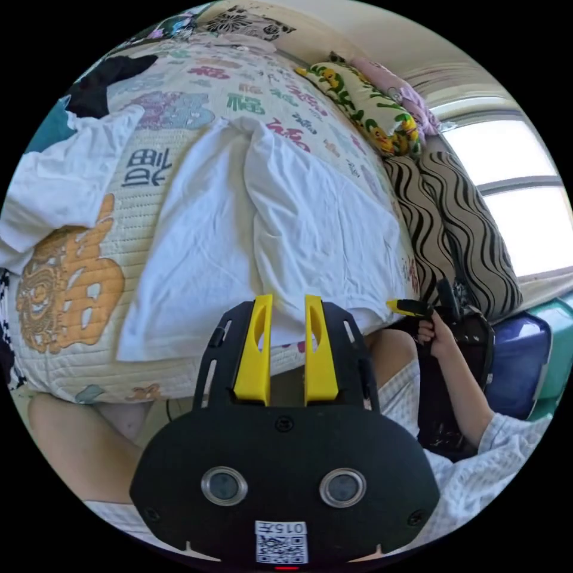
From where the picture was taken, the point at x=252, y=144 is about 18.6 cm away.
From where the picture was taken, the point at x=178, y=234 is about 13.5 cm away.
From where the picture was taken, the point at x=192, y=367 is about 13.5 cm away.
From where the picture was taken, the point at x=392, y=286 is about 40.0 cm away.
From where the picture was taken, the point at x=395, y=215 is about 58.3 cm away.
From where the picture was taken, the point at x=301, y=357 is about 21.6 cm away.
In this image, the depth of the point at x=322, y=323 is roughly 9.3 cm.
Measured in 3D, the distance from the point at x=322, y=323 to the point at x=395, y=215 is 74.4 cm.
